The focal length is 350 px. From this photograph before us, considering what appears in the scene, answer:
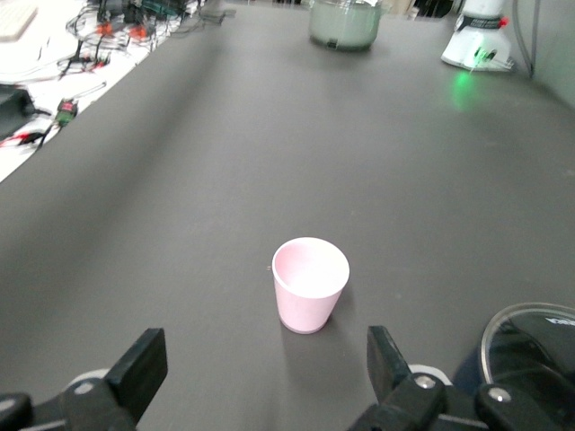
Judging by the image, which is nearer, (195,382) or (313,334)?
(195,382)

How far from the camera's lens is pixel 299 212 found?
20.65 inches

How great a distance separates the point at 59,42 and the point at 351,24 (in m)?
0.904

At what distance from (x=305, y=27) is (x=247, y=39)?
1.019 feet

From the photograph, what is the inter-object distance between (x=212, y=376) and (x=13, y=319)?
0.732ft

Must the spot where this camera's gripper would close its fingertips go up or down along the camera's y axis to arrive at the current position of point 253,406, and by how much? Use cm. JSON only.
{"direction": "down", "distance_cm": 10.8}

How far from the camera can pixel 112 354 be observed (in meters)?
0.342

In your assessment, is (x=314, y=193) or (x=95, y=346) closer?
(x=95, y=346)

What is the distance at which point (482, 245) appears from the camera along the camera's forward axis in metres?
0.496

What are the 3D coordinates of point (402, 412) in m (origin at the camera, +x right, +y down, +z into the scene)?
(0.028, 0.049, 0.087)

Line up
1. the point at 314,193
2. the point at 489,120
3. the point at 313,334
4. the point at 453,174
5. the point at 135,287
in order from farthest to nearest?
the point at 489,120, the point at 453,174, the point at 314,193, the point at 135,287, the point at 313,334

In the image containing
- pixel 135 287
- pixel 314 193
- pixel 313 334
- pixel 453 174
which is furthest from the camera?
pixel 453 174

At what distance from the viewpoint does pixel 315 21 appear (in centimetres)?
116.7

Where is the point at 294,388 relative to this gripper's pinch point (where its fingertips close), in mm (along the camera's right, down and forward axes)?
(14, 98, 164)

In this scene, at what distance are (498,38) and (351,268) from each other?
104.6cm

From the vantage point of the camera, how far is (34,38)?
1.054 m

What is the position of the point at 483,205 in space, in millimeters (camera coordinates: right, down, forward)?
(318, -23, 570)

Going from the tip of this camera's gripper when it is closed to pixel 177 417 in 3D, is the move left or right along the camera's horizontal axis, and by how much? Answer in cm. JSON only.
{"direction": "left", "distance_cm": 8.9}

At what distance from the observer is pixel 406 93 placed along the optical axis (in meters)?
0.916

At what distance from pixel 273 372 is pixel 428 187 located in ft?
1.365

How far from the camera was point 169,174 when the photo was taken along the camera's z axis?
1.885 feet

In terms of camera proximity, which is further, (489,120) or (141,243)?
(489,120)

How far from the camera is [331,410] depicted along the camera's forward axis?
31.6 centimetres

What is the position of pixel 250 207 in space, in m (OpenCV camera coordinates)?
(-0.061, -0.017, 0.524)

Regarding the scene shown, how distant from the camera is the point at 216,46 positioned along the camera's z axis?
1.110m

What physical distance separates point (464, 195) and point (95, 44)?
1.119 metres

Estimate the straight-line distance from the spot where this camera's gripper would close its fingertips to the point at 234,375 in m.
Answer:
0.197
